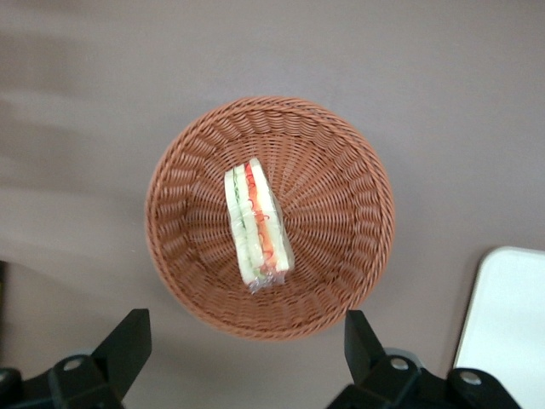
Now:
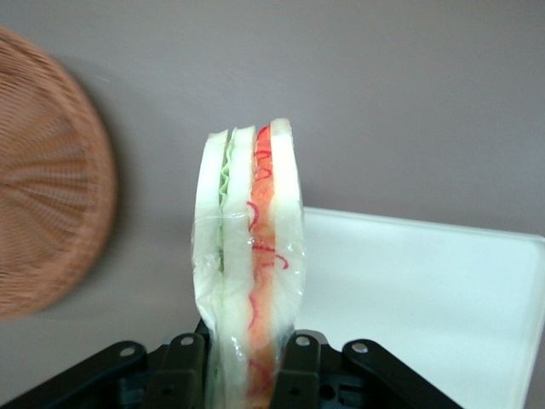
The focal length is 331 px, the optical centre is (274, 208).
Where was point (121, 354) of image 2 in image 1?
on the gripper
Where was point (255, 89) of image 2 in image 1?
[490, 148]
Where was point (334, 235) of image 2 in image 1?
out of view
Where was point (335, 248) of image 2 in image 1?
out of view
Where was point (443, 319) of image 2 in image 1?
out of view
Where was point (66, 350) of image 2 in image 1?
[307, 360]
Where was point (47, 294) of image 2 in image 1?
[330, 319]
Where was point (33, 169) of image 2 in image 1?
[308, 213]
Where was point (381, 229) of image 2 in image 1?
out of view
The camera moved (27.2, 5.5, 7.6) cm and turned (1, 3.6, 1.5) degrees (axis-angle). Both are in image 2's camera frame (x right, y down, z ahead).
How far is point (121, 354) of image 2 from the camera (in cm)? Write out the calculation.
Same point in image 1: it moves with the camera, so can't triangulate
Depth: about 10.7 cm
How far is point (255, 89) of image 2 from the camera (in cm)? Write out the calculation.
Same point in image 1: (490, 148)
Lens distortion: small
Corrected for the turn = (490, 148) rotated by (-1, -3.6, -1.5) degrees = (459, 151)
Parallax in x = 459 - 255 = 204 px
Pixels from centre = 459 - 274 = 185 px
Depth = (focal length * move right - pixels from centre * move ahead) / parallax = (331 * 27.2 - 185 * 7.6) / 204 = (9003.2 - 1406) / 204 = 7597.2 / 204 = 37.2 cm
